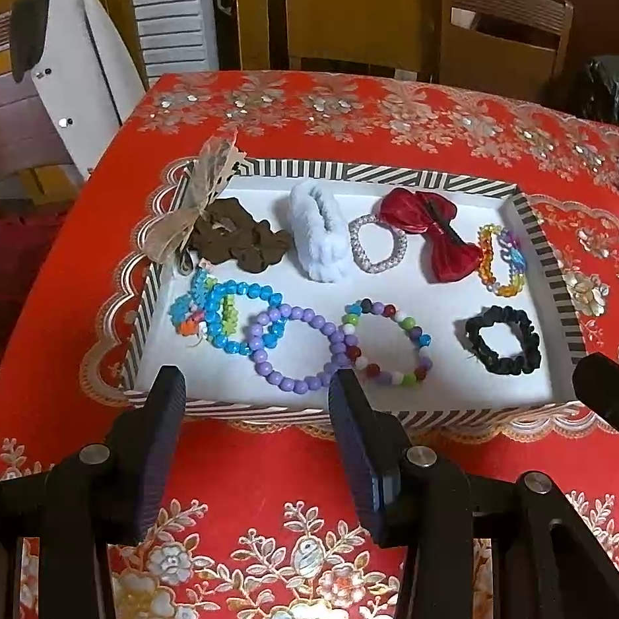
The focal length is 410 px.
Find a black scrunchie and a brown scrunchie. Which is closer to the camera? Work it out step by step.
Black scrunchie: at (529, 359), depth ≈ 26.0 cm
Brown scrunchie: at (225, 234), depth ≈ 32.3 cm
Comparison: 26.0 < 32.3
Closer: black scrunchie
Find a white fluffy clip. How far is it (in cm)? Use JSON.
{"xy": [317, 222], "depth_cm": 29.4}
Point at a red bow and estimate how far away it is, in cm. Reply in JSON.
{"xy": [426, 213], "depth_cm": 33.8}
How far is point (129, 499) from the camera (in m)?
0.07
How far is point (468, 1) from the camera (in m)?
0.66
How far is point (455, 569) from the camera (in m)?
0.05
